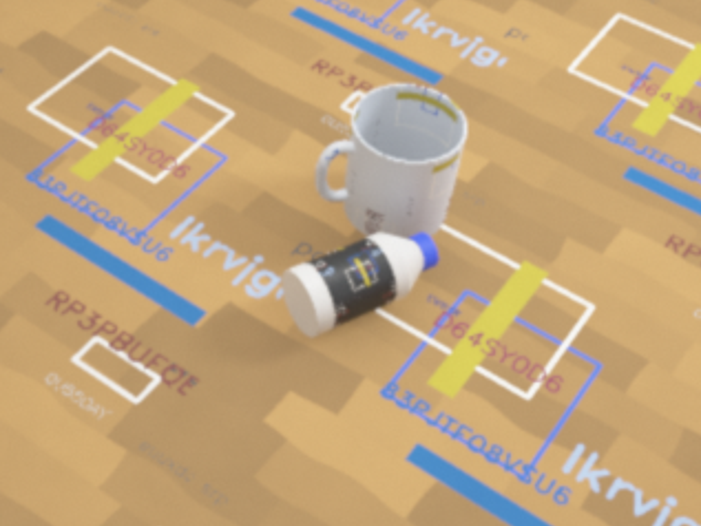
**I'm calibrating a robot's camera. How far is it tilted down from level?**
Approx. 49 deg

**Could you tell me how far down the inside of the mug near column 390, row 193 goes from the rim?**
Approx. 95 millimeters

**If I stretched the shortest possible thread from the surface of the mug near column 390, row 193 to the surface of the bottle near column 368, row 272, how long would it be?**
Approx. 17 millimeters

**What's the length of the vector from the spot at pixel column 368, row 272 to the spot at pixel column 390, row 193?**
Approx. 82 millimeters

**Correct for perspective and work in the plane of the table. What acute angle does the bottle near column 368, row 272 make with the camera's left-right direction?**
Approx. 32 deg

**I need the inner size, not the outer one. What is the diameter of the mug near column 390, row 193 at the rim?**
Approx. 91 millimeters

